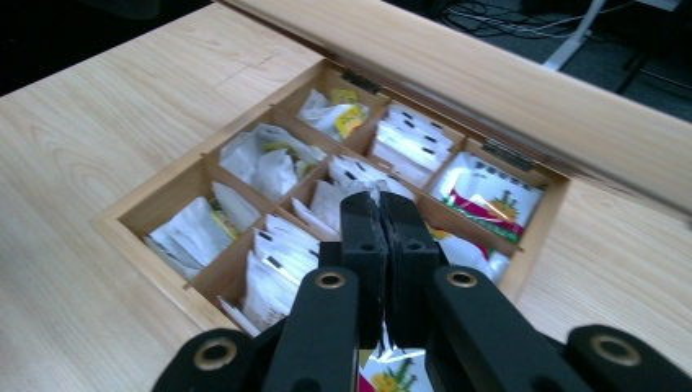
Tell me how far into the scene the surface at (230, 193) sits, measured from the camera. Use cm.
Depth: 24cm.
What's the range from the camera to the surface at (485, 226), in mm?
It's about 234mm away.
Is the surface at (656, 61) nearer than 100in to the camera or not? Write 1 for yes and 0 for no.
1
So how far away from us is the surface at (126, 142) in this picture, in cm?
35cm, roughly.
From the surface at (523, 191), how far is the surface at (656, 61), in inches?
The distance is about 79in.
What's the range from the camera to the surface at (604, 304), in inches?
I'd estimate 11in.
